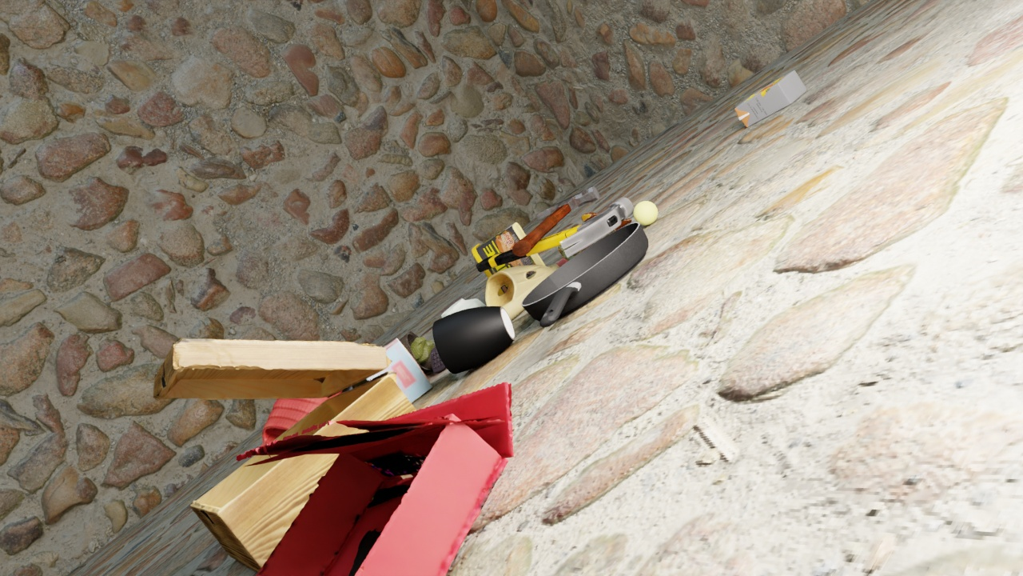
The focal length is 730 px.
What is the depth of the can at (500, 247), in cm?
147.9
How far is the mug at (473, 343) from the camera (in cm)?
106.8
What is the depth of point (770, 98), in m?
1.464
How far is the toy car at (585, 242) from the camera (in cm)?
130.3
